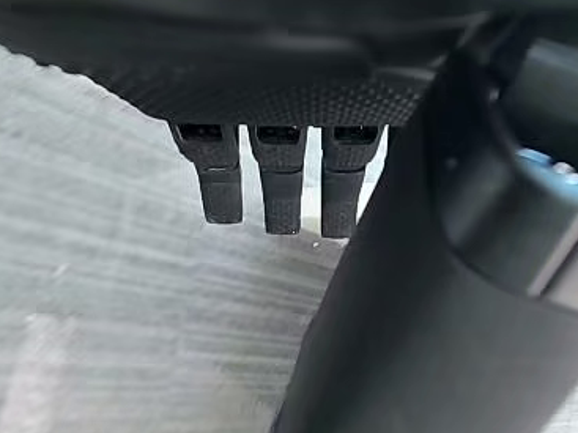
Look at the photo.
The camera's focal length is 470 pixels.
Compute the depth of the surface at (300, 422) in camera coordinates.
5.7 cm
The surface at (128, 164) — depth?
67.7 cm
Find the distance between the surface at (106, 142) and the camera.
65.8 cm
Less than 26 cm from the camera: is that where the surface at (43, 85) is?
no
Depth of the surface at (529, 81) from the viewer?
4.6 cm
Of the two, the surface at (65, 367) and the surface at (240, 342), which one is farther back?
the surface at (240, 342)
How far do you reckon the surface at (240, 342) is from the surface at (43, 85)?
48.1 cm
